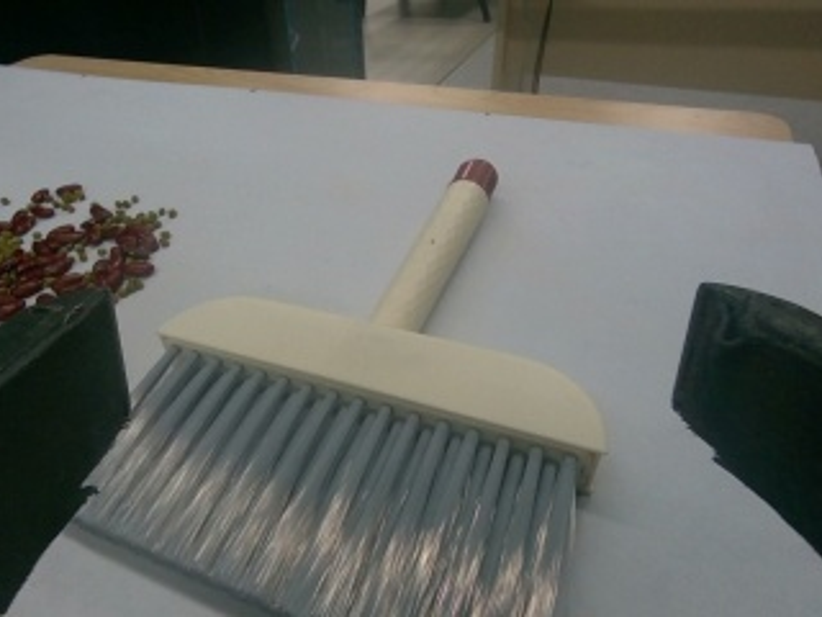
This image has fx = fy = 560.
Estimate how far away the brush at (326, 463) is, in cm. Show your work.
Actual size ~ 14.1 cm
Opposite edges: (131, 546), (550, 370)
Size in the image = sqrt((550 - 131)**2 + (546 - 370)**2) = 454 px
Depth = focal length * actual size / size in the image = 560 * 14.1 / 454 = 17.4 cm
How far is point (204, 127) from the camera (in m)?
0.422
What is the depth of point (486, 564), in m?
0.156
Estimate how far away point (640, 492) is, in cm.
17.0
